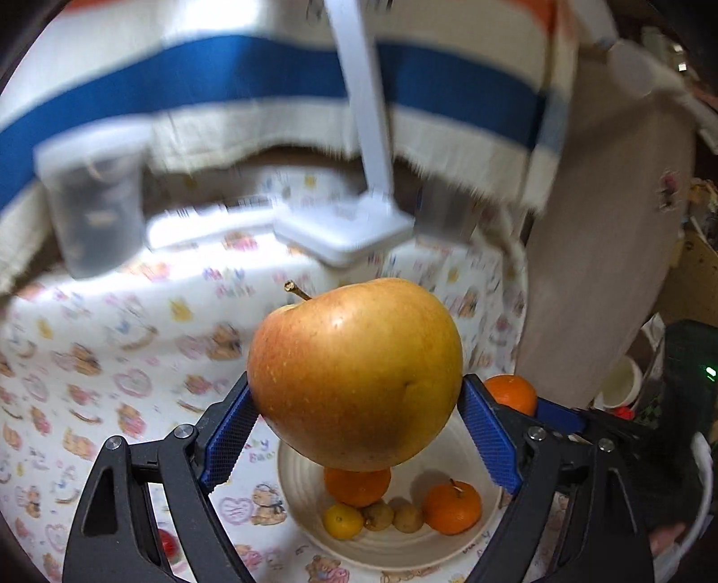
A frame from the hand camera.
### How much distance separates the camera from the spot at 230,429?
roughly 3.1 in

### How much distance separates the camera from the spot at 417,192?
roughly 11.4 in

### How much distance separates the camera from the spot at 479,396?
roughly 3.6 in

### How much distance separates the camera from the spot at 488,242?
roughly 13.6 in

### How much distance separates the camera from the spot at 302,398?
roughly 3.2 in

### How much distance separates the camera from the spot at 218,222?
roughly 8.0 in

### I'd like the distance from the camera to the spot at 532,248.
roughly 12.4 in

